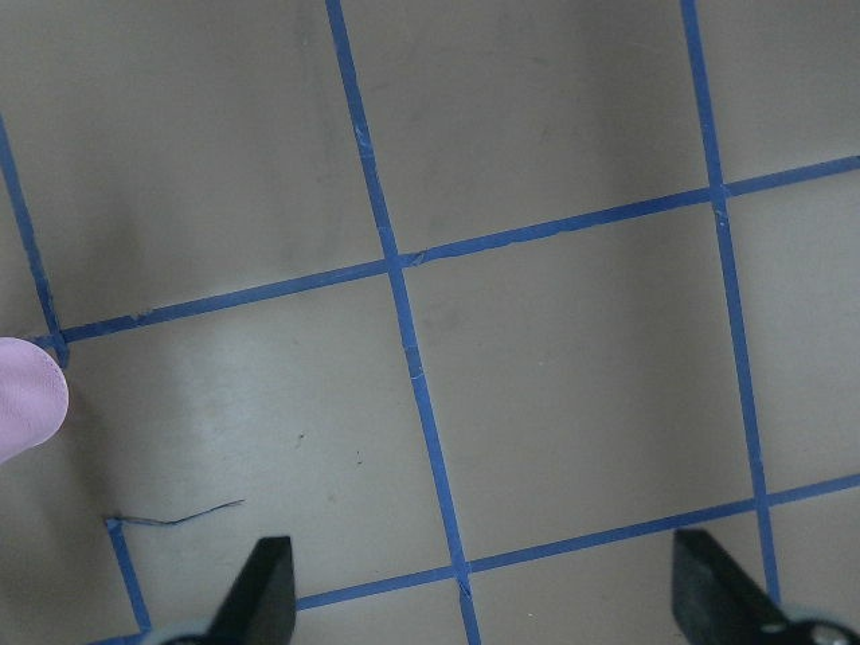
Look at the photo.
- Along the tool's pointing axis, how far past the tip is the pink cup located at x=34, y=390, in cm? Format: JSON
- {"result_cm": 25.5}
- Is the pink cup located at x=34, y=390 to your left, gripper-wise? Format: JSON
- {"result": true}
